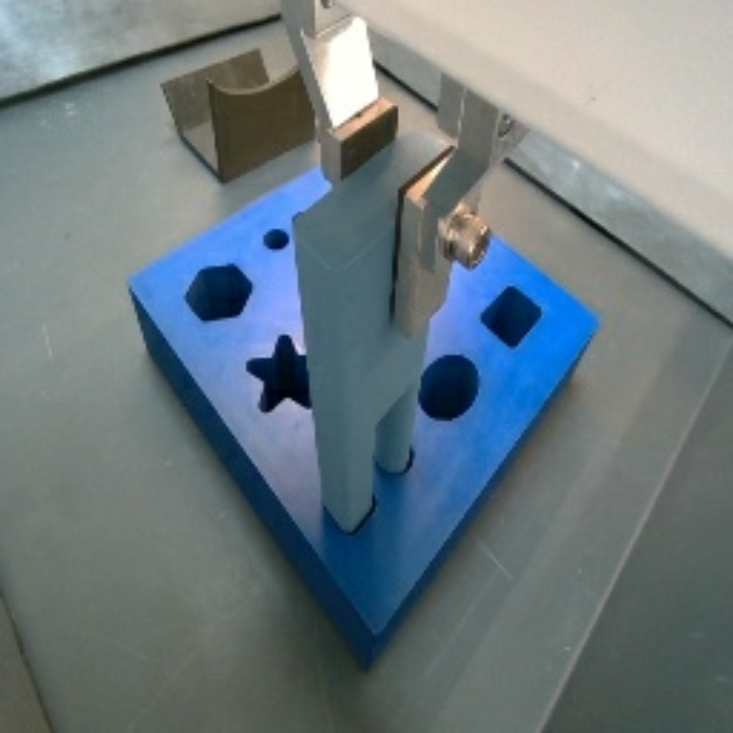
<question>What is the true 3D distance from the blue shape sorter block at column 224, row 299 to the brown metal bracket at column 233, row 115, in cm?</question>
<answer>Measured point to point, the blue shape sorter block at column 224, row 299 and the brown metal bracket at column 233, row 115 are 15.9 cm apart.</answer>
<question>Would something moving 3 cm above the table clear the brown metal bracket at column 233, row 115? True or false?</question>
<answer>False.</answer>
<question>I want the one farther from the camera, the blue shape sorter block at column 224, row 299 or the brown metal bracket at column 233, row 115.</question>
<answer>Measured from the camera, the farther of the blue shape sorter block at column 224, row 299 and the brown metal bracket at column 233, row 115 is the brown metal bracket.</answer>
